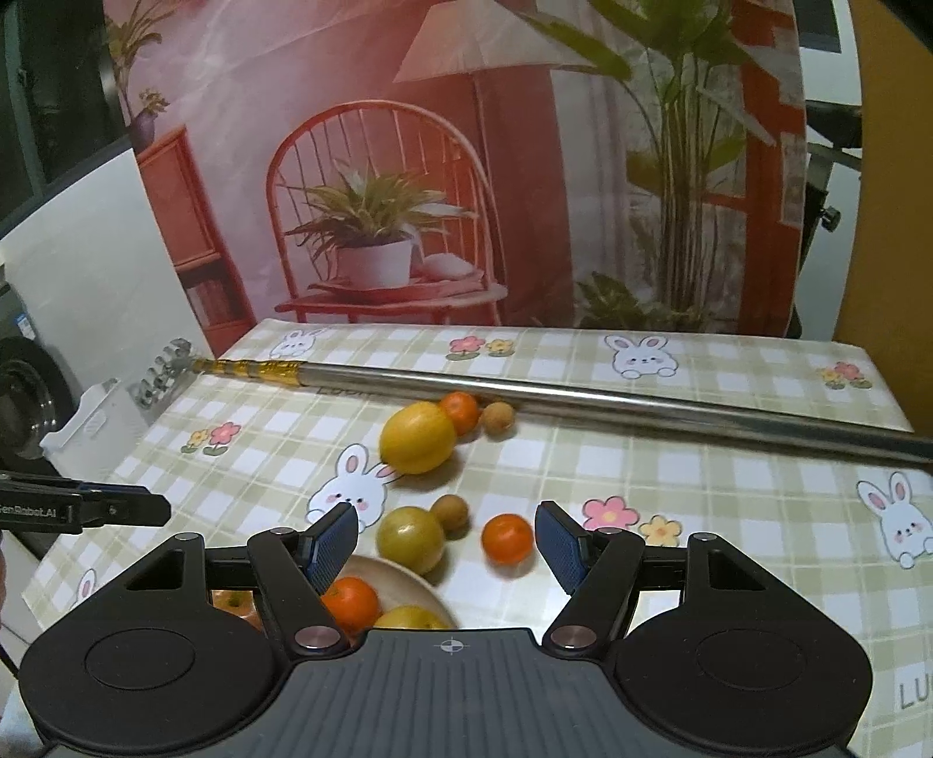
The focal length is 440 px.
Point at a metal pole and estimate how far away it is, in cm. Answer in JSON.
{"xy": [642, 403], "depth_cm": 34.1}
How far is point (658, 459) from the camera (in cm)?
32.6
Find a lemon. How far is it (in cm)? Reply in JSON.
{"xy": [417, 436], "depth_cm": 34.0}
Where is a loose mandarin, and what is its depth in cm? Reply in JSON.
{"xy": [508, 538], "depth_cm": 27.3}
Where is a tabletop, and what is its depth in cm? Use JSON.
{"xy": [729, 496], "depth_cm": 27.9}
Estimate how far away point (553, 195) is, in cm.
58.2
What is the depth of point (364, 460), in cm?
39.1
